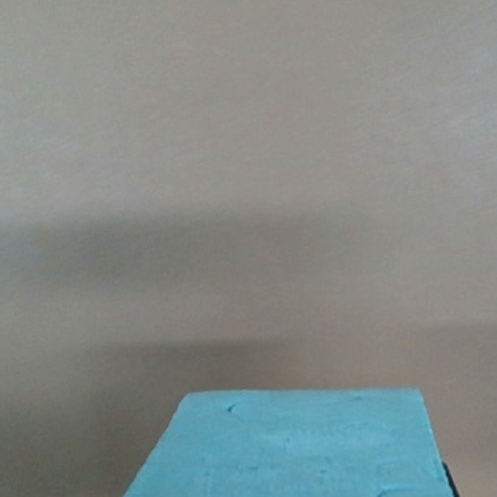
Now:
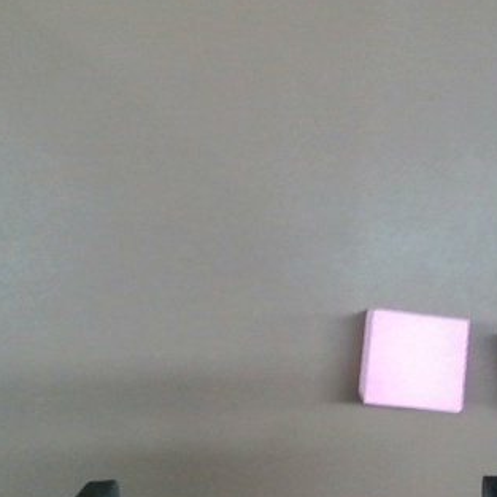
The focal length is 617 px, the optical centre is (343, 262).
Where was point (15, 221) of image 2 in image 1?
[265, 79]
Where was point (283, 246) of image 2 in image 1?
out of view
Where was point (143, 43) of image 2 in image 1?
out of view
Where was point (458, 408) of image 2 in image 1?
out of view
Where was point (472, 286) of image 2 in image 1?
out of view
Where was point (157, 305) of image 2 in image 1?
out of view
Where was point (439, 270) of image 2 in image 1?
out of view
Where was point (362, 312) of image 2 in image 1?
out of view
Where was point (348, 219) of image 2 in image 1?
out of view
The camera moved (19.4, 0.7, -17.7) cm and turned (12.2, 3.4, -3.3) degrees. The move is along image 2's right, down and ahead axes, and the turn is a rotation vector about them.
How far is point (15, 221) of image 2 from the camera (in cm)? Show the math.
Same point in image 1: (265, 79)
Lens distortion: small
With the camera's turn undone = (265, 79) rotated by (-12.2, -3.4, 3.3) degrees = (238, 209)
Shift in x = 238 − 15 = 223 px
Pixels from centre = 238 − 343 = -105 px
Depth = (focal length × move right − pixels from centre × move ahead) / shift = (617 × 19.4 − (-105) × (-17.7)) / 223 = (11969.8 − 1858.5) / 223 = 10111.3 / 223 = 45.3 cm
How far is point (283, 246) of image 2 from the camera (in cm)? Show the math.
Same point in image 1: out of view, so can't triangulate
Estimated depth ≈ 45.0 cm
